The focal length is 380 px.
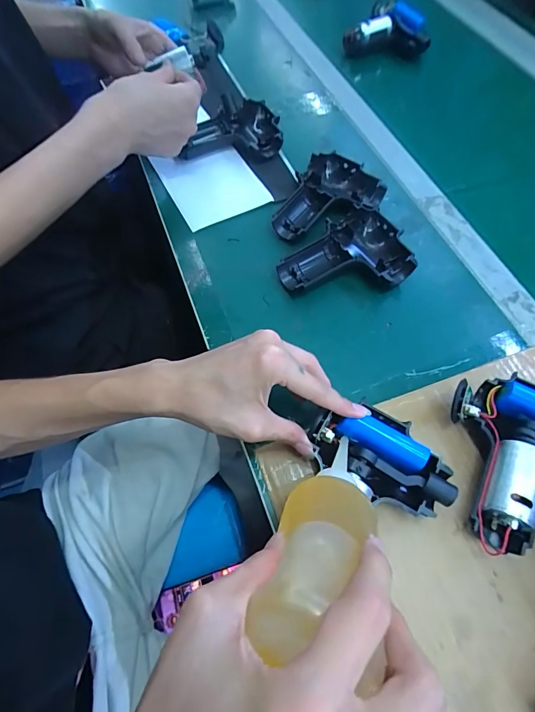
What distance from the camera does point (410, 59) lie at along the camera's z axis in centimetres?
66.1

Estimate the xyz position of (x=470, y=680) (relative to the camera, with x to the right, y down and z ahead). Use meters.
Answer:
(0.135, 0.216, 0.252)

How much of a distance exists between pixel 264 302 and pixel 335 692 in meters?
0.324

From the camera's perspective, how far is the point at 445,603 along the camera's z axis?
0.272 m

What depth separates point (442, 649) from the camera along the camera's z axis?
0.853 feet

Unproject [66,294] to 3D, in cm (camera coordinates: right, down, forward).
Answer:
(-25.1, -7.7, 47.2)

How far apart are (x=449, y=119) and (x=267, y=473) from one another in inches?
31.33

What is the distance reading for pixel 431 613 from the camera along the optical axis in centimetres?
27.0

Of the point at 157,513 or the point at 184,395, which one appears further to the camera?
the point at 157,513

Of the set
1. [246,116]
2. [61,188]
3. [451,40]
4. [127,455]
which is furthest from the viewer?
[451,40]

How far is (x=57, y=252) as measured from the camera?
466mm

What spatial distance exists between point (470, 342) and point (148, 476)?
1.246 feet

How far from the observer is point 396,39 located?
0.643 meters

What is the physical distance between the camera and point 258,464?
317 millimetres

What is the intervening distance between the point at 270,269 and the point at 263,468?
0.695 ft

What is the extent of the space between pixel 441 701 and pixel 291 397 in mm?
223

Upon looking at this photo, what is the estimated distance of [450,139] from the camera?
0.779m

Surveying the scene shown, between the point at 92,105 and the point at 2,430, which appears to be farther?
the point at 92,105

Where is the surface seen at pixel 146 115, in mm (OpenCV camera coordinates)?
(-127, -252, 395)

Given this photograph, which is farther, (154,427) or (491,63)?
(491,63)

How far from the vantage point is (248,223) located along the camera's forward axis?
442 millimetres

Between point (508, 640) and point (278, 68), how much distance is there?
784 mm

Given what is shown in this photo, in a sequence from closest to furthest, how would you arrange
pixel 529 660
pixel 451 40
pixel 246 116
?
pixel 529 660
pixel 246 116
pixel 451 40
